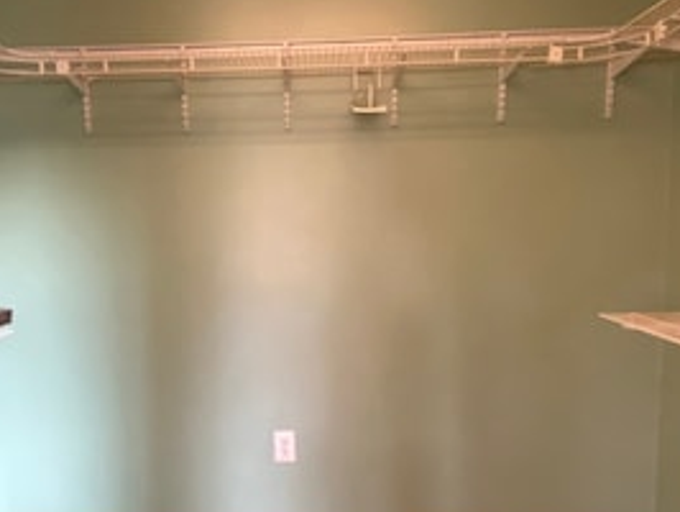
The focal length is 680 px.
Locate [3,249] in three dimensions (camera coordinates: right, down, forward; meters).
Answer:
(-1.32, -0.02, 2.56)

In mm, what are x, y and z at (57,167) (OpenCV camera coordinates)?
(-1096, -334, 2556)

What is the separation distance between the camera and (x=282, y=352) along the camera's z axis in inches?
104

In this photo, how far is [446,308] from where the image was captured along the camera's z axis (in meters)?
2.64

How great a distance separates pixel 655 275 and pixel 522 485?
37.3 inches

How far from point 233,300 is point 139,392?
53cm

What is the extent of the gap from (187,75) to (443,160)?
3.30 feet

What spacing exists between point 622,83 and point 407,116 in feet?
2.61

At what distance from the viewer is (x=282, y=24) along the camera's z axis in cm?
255

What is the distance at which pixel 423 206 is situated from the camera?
2.63 metres

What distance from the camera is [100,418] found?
2607 mm

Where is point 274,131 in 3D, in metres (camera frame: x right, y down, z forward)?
(-0.26, -0.46, 2.59)

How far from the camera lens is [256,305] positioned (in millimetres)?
2618

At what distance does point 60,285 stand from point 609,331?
2.13 m

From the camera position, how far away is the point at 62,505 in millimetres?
2625

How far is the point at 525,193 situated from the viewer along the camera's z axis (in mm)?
2644

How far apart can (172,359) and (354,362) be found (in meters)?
0.71

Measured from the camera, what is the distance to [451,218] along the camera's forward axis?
2.63 meters
